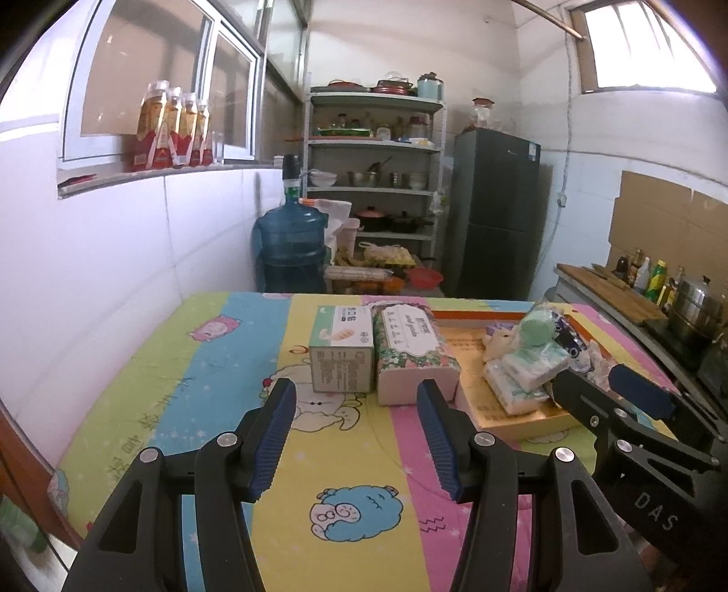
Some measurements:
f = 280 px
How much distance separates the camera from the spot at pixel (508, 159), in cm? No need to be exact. approx. 156 centimeters
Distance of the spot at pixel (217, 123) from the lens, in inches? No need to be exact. approx. 32 inches
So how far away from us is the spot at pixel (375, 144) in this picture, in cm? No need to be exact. approx. 175 centimeters
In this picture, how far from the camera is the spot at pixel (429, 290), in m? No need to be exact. approx. 1.30 meters
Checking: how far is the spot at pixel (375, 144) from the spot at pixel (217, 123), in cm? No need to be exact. approx. 125 centimeters
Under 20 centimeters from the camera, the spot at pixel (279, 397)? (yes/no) yes
